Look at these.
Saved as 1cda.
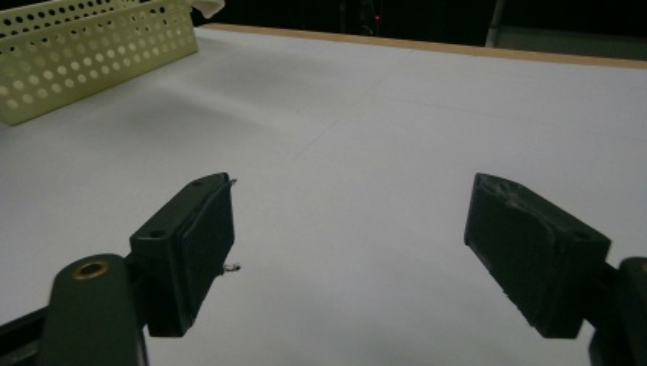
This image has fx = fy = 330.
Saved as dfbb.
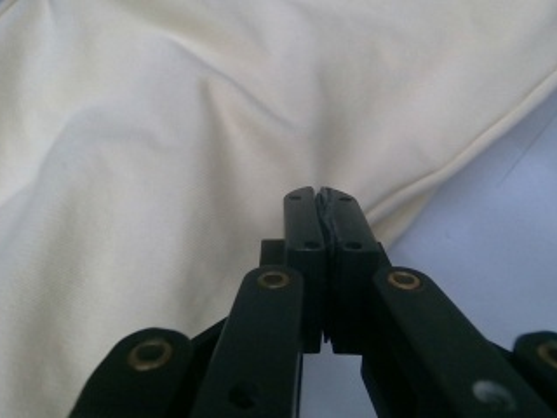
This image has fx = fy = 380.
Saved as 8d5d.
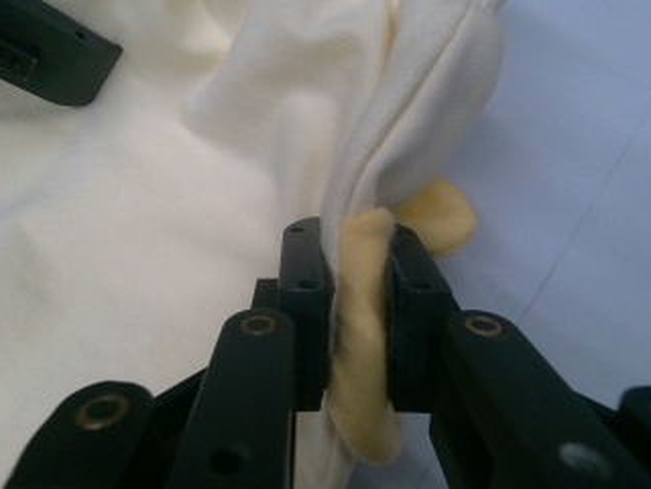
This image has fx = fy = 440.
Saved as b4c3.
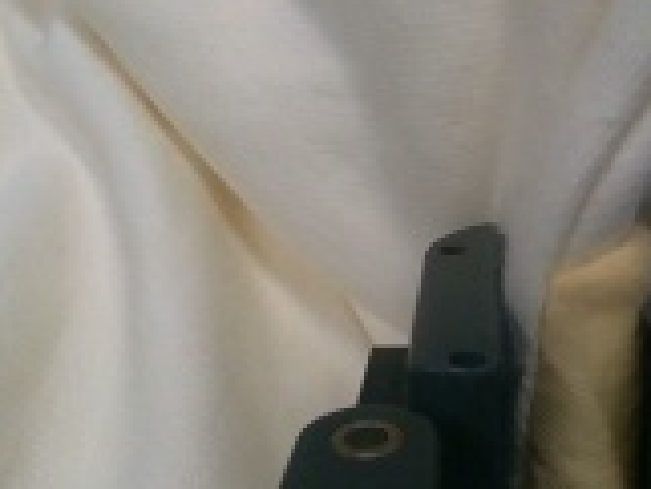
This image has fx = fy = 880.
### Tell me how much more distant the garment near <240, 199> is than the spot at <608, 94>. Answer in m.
Something like 0.035 meters.

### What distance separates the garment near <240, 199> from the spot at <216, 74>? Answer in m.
Approximately 0.015 meters.

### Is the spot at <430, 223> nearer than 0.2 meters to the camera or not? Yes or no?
yes

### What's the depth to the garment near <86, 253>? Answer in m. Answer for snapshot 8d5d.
Approximately 0.108 meters.

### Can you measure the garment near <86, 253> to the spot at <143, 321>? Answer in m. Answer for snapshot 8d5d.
0.024 meters or so.

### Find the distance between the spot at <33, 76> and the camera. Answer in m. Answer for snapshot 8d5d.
Around 0.100 meters.

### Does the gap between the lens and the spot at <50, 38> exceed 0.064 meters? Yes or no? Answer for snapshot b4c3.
yes

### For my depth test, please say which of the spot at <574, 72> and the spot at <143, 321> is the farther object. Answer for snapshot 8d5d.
It's the spot at <574, 72>.

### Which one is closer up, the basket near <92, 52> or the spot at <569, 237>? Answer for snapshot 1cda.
The spot at <569, 237> is nearer the lens.

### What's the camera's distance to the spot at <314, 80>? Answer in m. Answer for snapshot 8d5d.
The camera is 0.101 meters from the spot at <314, 80>.

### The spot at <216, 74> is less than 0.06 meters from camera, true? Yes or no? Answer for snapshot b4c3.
no

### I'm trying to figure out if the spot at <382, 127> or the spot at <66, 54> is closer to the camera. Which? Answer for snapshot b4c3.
the spot at <382, 127>

